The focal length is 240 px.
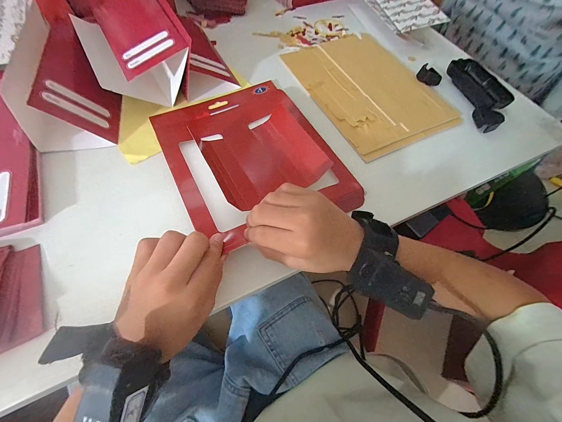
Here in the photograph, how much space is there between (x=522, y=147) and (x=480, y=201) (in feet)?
1.464

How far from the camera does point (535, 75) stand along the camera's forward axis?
0.912 metres

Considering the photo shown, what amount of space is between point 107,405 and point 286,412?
23.9cm

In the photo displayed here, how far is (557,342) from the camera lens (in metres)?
0.194

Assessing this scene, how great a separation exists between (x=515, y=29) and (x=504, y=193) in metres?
0.611

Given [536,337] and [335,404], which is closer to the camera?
[536,337]

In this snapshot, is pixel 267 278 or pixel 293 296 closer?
pixel 267 278

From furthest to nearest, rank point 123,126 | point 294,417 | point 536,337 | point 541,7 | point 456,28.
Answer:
point 456,28, point 541,7, point 123,126, point 294,417, point 536,337

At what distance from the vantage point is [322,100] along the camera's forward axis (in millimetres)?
375

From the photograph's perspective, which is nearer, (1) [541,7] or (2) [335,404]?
(2) [335,404]

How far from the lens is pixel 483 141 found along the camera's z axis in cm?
35.7

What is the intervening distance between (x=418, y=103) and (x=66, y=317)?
51.9cm

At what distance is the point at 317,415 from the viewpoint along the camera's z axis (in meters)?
0.288

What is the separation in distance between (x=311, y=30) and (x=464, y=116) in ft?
1.051

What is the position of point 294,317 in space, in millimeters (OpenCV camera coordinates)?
(20, 156, 352)

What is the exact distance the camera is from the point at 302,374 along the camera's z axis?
1.032 feet

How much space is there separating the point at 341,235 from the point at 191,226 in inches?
5.80

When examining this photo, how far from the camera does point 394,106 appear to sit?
14.76 inches

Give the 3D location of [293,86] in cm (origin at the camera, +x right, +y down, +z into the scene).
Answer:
(2.0, -19.8, 38.4)

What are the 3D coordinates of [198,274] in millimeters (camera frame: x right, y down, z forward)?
(-64, 49, 187)

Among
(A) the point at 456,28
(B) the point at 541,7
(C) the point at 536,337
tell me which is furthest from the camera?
(A) the point at 456,28

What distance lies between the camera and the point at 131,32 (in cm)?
42.2

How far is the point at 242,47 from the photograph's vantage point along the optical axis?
0.430 m
